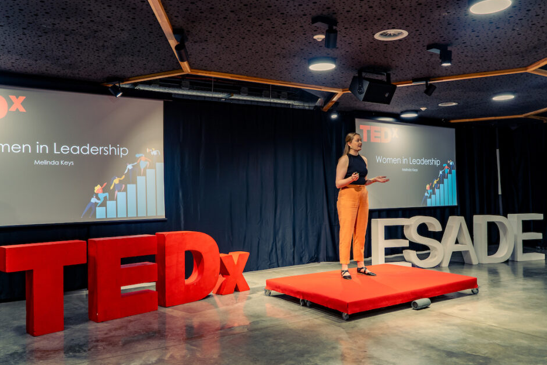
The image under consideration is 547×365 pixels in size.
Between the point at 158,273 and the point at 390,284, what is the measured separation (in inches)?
89.8

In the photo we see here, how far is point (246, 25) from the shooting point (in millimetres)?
3474

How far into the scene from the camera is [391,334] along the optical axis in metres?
3.16

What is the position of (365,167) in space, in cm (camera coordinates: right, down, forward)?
(97, -15, 445)

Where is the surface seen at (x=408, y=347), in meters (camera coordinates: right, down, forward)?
(0.92, 1.12, 2.86)

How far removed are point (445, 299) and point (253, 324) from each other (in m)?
2.07

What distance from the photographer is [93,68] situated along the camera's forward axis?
4541 mm

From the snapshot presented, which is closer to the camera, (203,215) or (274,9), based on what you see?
(274,9)

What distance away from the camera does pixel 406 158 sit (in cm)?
748

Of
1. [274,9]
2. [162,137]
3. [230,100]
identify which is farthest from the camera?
[230,100]

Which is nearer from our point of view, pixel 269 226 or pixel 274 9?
pixel 274 9

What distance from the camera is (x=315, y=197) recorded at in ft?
21.8

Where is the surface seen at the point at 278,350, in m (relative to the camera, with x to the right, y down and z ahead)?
(0.03, 1.14, 2.85)

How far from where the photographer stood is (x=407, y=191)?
7.47 meters

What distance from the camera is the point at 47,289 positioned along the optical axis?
3.39 meters

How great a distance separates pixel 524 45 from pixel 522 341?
2701 mm

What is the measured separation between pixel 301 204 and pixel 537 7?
4.00 m

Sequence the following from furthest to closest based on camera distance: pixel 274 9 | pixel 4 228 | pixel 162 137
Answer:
pixel 162 137
pixel 4 228
pixel 274 9

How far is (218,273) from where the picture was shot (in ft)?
14.9

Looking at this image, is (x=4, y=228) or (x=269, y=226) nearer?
(x=4, y=228)

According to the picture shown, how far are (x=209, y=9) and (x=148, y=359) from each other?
249cm

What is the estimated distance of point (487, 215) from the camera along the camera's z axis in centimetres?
649

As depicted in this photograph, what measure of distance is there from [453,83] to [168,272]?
413cm
